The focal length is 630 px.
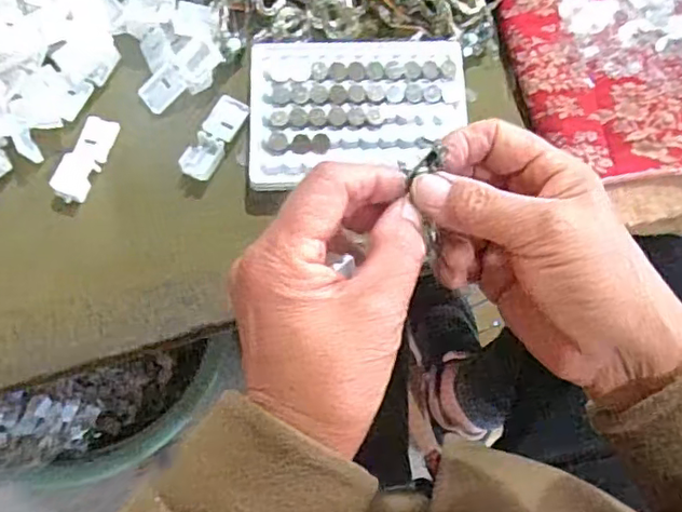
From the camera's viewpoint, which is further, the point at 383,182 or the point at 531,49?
the point at 531,49

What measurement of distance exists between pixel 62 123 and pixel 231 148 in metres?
0.101

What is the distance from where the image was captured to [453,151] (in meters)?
0.271

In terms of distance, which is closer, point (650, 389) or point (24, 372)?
point (650, 389)

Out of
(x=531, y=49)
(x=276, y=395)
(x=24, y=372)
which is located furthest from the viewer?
(x=531, y=49)

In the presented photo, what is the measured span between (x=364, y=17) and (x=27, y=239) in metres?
0.247

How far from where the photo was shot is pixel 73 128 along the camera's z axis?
1.270 ft

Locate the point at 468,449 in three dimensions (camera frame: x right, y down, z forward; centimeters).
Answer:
(8.4, 12.7, 41.3)

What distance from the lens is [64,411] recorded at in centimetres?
83.8

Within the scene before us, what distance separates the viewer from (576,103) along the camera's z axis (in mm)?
385

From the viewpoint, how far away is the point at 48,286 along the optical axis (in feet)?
1.177

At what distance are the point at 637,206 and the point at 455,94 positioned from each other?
0.126 m

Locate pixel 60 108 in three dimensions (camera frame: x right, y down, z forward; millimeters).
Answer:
(-168, -89, 384)

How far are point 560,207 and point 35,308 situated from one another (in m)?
0.283

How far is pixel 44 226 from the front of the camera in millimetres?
370

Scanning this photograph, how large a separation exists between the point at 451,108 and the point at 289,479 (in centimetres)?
24.6

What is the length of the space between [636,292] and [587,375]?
44 mm

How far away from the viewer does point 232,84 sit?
403 millimetres

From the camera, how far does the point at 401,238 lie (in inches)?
9.87

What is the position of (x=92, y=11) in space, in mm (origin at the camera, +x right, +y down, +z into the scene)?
(-151, -149, 388)

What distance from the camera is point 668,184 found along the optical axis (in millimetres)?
366

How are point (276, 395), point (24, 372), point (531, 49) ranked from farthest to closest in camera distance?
point (531, 49) > point (24, 372) > point (276, 395)

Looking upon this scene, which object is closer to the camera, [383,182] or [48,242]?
[383,182]
